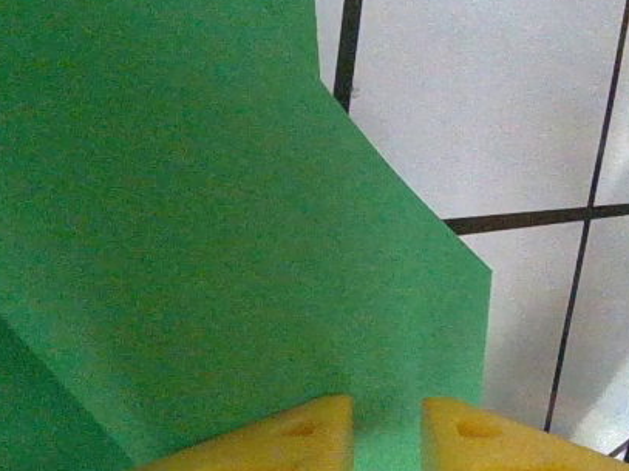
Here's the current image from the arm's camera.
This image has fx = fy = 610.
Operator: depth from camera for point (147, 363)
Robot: roughly 0.076 m
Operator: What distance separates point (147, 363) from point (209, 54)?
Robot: roughly 0.038 m
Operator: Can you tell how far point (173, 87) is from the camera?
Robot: roughly 0.072 m
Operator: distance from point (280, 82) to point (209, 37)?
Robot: roughly 0.011 m
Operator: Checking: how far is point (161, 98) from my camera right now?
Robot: roughly 0.071 m
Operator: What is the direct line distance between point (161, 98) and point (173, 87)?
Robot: roughly 0.002 m
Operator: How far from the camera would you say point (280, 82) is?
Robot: roughly 0.079 m
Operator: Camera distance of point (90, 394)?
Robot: roughly 0.073 m
